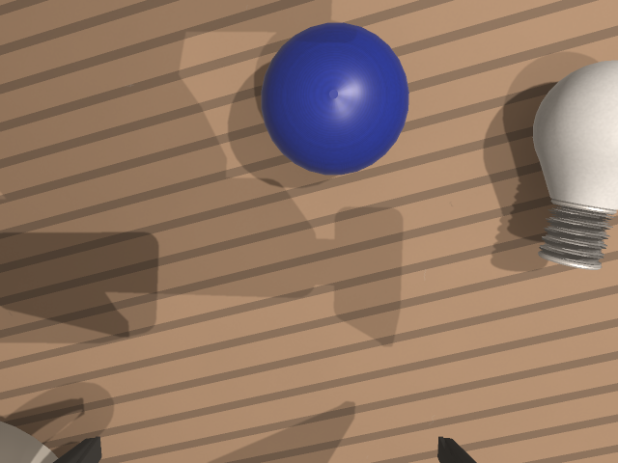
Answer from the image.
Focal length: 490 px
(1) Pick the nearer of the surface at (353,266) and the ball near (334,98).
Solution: the ball near (334,98)
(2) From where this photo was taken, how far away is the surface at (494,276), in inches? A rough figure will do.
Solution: approximately 6 in
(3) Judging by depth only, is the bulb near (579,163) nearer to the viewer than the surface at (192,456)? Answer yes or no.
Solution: yes
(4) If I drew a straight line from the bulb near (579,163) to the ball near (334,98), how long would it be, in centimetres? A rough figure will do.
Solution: approximately 7 cm
